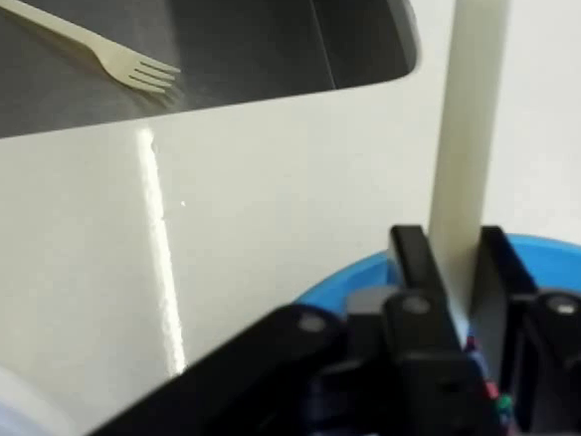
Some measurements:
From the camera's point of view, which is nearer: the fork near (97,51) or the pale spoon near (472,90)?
The pale spoon is nearer.

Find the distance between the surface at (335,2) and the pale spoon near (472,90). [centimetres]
Roughly 34.2 centimeters in a straight line.

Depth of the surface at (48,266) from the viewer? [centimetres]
Around 26.2 centimeters.

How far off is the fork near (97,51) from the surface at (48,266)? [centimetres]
Roughly 26.2 centimeters.

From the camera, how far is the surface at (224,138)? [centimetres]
Close to 28.5 centimeters.

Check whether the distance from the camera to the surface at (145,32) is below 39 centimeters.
Nope.

